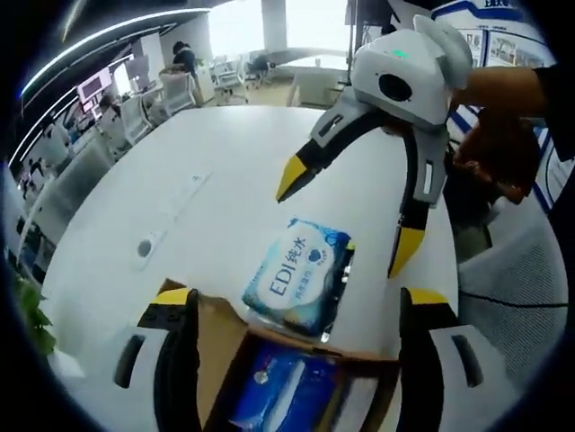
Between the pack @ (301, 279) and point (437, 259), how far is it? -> 0.260 m
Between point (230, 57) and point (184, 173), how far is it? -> 4.659 m
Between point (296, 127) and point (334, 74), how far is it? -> 1.563 m
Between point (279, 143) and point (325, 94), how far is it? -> 1.894 m
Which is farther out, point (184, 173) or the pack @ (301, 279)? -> point (184, 173)
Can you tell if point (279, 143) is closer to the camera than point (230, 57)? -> yes
